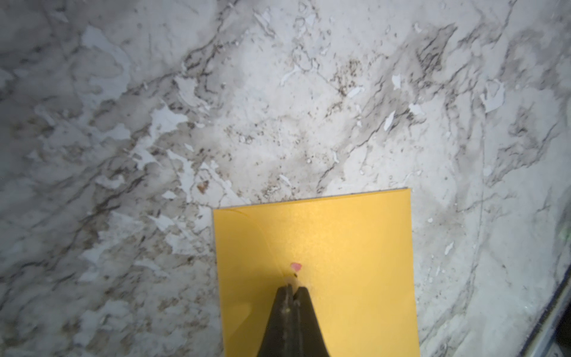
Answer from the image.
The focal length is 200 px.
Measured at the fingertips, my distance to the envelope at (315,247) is 1.0 inches.
